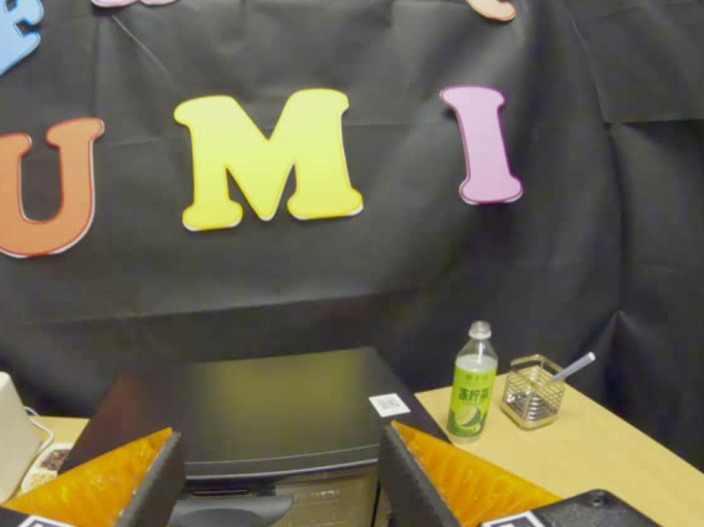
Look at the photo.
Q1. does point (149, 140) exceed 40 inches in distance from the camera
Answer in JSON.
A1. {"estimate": false}

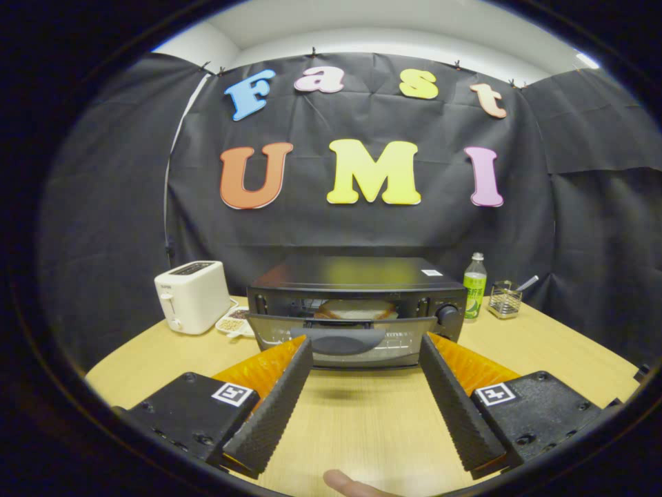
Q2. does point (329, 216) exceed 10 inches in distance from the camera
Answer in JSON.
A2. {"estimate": true}

